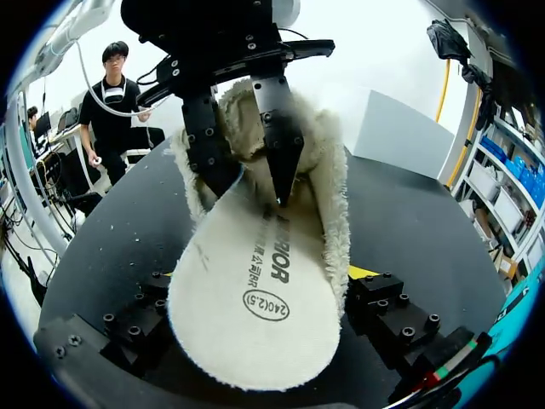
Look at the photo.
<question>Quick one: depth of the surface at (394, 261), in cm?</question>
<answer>Depth: 13.8 centimetres.</answer>
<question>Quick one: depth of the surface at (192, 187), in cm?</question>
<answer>Depth: 9.7 centimetres.</answer>
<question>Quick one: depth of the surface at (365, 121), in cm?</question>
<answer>Depth: 28.0 centimetres.</answer>
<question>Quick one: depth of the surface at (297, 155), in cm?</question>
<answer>Depth: 9.5 centimetres.</answer>
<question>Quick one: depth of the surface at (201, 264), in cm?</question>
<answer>Depth: 6.3 centimetres.</answer>
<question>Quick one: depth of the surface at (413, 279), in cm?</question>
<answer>Depth: 12.1 centimetres.</answer>
